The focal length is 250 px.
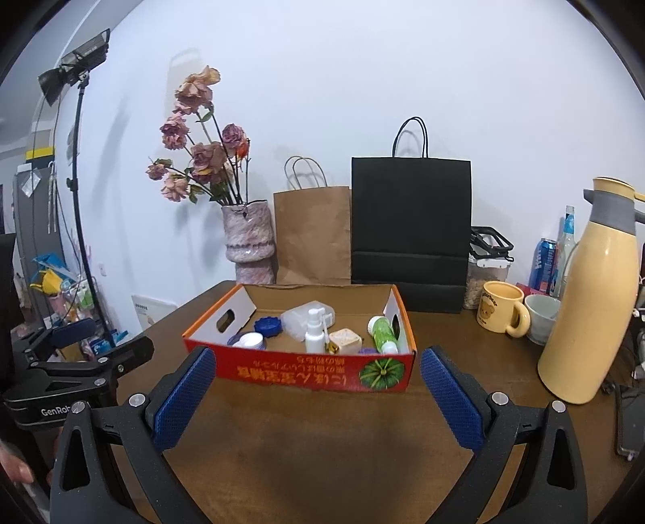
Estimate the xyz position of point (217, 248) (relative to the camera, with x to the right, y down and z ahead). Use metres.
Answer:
(-0.332, -0.082, 0.758)

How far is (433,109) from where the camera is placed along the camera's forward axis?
1.452 feet

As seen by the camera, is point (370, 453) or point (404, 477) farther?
point (370, 453)

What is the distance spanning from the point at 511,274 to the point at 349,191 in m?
0.48

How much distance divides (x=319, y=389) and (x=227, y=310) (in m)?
0.23

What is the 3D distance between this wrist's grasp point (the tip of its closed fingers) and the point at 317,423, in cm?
18.9

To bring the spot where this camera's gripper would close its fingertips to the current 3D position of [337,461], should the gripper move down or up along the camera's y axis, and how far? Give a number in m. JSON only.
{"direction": "down", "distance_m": 0.159}

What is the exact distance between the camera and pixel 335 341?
365 millimetres

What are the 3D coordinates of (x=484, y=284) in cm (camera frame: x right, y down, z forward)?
(33.6, 2.3, 42.1)

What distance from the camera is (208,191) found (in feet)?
1.83

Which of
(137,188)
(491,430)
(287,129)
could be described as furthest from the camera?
(137,188)

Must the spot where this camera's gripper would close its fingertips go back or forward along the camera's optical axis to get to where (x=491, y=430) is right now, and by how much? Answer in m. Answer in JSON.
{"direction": "back", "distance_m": 0.082}

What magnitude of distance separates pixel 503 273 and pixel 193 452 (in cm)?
62.1

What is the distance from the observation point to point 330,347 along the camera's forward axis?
37.6 cm

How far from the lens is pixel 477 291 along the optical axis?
18.03 inches

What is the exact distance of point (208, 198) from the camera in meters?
0.71

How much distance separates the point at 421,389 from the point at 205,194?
775mm

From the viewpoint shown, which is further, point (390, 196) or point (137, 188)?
point (137, 188)

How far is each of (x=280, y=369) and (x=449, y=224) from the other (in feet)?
1.31

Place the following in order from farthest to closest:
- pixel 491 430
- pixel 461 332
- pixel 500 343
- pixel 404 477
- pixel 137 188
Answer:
pixel 137 188, pixel 461 332, pixel 500 343, pixel 404 477, pixel 491 430

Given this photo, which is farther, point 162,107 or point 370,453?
point 162,107

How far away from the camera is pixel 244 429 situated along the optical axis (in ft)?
0.80

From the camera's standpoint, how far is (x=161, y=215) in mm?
799

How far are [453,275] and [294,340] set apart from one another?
1.124ft

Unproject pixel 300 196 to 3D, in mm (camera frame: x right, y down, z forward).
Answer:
(-45, -185, 570)

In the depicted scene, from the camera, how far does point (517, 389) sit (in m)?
0.24

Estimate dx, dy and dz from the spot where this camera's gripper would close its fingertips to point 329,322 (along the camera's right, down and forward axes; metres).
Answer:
(0.019, 0.054, 0.321)
